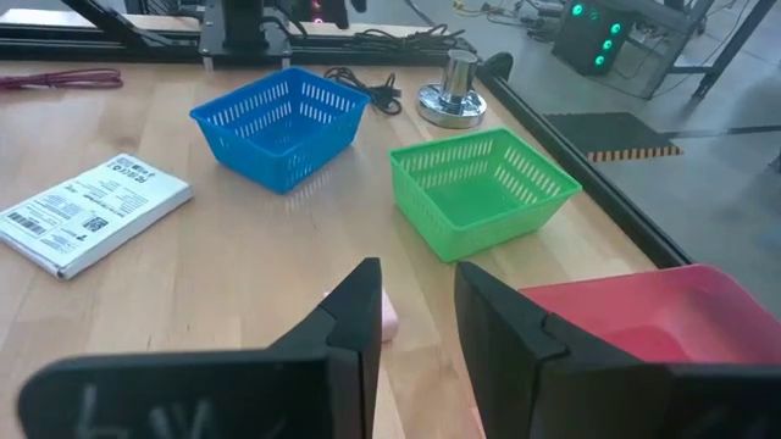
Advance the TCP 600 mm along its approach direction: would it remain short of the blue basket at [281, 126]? nope
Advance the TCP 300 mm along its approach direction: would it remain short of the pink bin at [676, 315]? nope
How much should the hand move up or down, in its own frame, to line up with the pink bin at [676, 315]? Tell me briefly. It's 0.130 m down in the gripper's frame.
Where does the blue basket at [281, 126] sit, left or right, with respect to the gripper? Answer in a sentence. Relative to the end effector, the blue basket at [281, 126] falls on the left.
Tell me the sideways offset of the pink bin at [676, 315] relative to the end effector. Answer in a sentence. Taken left-right from the claw, the pink bin at [676, 315] is located 0.220 m to the right.
